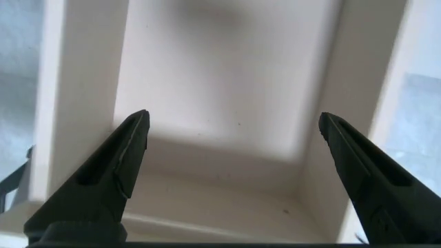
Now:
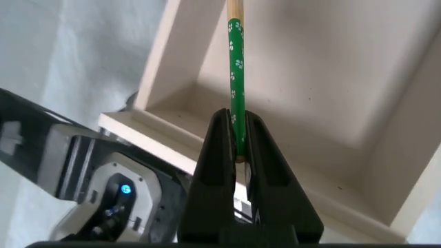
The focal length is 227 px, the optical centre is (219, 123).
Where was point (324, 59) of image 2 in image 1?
[244, 82]
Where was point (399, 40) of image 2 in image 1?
[308, 54]
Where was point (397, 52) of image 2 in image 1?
[309, 65]
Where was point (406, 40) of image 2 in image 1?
[313, 53]
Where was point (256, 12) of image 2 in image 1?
[161, 39]
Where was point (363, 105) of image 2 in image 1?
[290, 120]
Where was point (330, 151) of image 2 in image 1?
[270, 170]
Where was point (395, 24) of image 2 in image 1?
[302, 39]
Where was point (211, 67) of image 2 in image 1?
[123, 108]
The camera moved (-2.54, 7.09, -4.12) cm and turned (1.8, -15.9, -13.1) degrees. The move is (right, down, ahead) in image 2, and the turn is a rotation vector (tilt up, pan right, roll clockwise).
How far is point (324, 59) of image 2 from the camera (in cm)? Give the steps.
Match in image 1: (244, 82)
Lens distortion: small
Corrected for the turn = (244, 82) rotated by (-1.8, 15.9, 13.1) degrees = (320, 101)
Parallax in y = 101 - 59 = 42 px
Pixels from centre = 101 - 123 = -22 px
Depth = (focal length * move down - pixels from centre * move ahead) / parallax = (227 * 7.09 - (-22) * (-4.12)) / 42 = (1609.43 - 90.64) / 42 = 1518.79 / 42 = 36.2 cm
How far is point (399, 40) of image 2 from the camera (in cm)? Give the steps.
Match in image 1: (308, 54)
Lens distortion: small
Corrected for the turn = (308, 54) rotated by (-1.8, 15.9, 13.1) degrees = (406, 84)
Parallax in y = 84 - 40 = 44 px
Pixels from centre = 84 - 123 = -39 px
Depth = (focal length * move down - pixels from centre * move ahead) / parallax = (227 * 7.09 - (-39) * (-4.12)) / 44 = (1609.43 - 160.68) / 44 = 1448.75 / 44 = 32.9 cm
